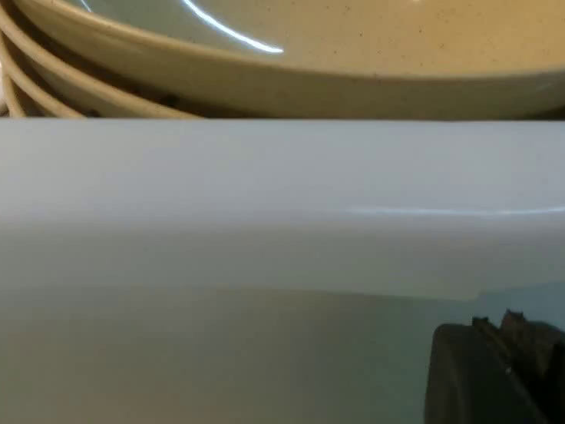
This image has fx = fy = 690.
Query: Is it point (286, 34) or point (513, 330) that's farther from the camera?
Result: Point (286, 34) lies farther out.
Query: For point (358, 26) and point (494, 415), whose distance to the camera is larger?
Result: Point (358, 26), it's more distant.
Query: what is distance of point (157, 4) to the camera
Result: That's 11.4 inches.
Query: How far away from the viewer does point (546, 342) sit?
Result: Maybe 4.3 inches.
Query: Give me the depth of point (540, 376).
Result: It's roughly 3.9 inches from the lens.
